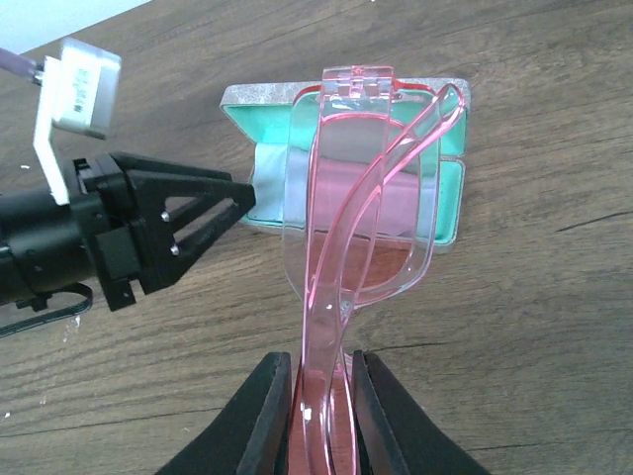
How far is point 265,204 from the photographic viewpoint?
30.1 centimetres

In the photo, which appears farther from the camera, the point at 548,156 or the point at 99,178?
the point at 548,156

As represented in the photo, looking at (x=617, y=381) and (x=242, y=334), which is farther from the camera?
(x=242, y=334)

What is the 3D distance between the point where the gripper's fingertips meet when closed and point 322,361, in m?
0.005

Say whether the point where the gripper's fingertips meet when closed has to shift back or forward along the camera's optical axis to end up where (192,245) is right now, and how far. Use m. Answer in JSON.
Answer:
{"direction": "forward", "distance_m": 0.136}

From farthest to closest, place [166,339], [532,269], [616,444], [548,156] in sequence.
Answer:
[166,339], [548,156], [532,269], [616,444]

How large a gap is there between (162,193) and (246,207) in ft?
0.196

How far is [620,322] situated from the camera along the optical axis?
0.211 meters

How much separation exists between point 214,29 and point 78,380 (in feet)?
1.284

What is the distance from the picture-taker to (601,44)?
11.34 inches

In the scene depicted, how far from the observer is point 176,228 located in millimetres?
264

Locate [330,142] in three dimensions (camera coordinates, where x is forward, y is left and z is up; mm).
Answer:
(99, -4, 24)

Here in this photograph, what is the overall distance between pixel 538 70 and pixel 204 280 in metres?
0.306

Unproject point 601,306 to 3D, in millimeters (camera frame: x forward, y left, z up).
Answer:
(217, -163, -39)

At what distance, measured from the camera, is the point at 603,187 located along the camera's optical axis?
244mm

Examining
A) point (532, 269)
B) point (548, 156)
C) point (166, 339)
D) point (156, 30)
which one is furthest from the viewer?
point (156, 30)

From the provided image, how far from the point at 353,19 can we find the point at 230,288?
0.955ft

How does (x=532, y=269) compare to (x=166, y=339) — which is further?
(x=166, y=339)

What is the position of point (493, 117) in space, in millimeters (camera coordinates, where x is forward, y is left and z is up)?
(289, -135, 91)

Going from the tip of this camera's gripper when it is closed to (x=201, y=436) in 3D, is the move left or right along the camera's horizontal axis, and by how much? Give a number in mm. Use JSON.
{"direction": "left", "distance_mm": 19}

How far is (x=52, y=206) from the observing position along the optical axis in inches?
7.80

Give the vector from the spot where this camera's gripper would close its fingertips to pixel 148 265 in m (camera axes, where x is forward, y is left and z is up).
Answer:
(0.115, 0.092, 0.019)

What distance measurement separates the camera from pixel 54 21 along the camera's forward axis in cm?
56.2

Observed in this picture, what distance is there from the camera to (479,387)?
0.716 feet

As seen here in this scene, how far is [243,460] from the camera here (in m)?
0.055

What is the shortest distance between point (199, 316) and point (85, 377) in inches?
4.09

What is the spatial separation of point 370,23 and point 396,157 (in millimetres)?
336
